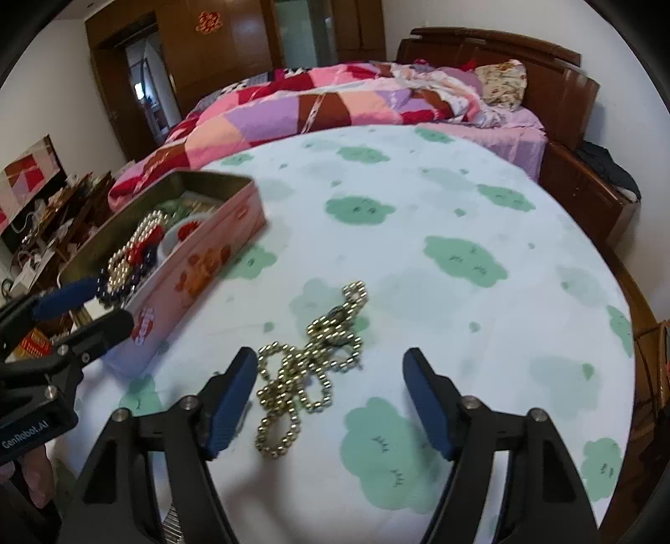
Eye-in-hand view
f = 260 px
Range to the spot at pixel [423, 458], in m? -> approximately 0.104 metres
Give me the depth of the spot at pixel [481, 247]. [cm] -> approximately 18.5 centimetres
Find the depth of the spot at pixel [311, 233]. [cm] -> approximately 22.1 centimetres
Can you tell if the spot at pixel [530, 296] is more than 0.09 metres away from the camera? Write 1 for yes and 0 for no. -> 1
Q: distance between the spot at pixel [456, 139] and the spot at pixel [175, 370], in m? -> approximately 0.444 metres
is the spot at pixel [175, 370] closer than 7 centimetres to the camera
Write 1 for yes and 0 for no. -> 0
